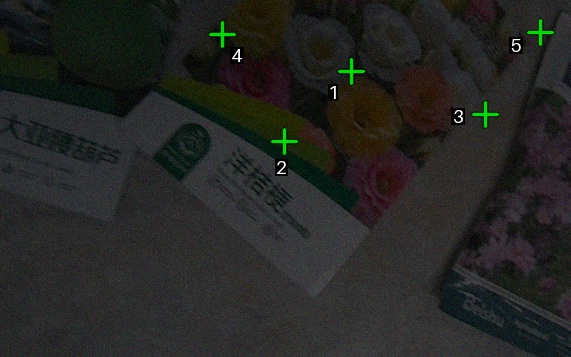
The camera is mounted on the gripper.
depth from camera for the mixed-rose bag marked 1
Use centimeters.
Approximately 23.8 centimeters.
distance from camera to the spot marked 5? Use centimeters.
Approximately 23.7 centimeters.
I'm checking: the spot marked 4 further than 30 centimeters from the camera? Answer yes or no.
No.
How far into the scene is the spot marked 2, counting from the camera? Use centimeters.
Approximately 24.0 centimeters.
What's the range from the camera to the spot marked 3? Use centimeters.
Approximately 23.9 centimeters.
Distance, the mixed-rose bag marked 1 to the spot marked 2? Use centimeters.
Approximately 4.7 centimeters.
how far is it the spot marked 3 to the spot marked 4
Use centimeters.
Approximately 13.8 centimeters.
